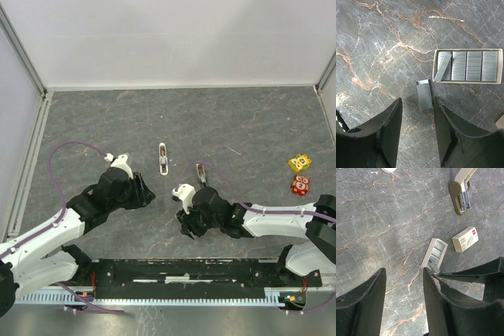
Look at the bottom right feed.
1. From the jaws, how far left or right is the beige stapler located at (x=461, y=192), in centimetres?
10.1 cm to the right
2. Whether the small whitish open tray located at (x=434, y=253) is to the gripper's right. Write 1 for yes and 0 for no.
1
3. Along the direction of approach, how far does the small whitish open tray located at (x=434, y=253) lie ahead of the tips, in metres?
0.085 m
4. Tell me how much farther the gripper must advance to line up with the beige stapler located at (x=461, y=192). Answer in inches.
6.7 in
